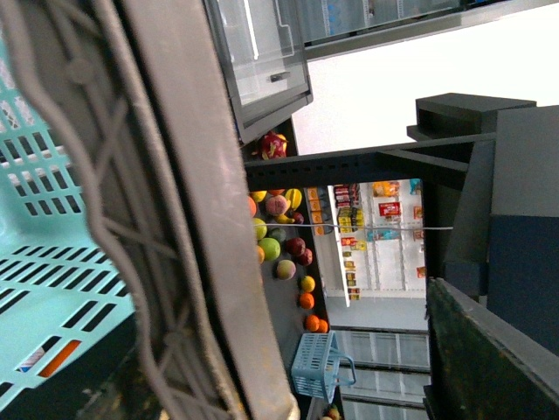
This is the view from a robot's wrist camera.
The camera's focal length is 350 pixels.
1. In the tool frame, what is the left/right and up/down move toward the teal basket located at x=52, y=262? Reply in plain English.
To line the gripper up with the teal basket located at x=52, y=262 in its own frame, it should move 18.8 cm to the left and 10.1 cm down.
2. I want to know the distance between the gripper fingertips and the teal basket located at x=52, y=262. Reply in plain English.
The gap between the jaw tips and the teal basket located at x=52, y=262 is about 25.6 cm.
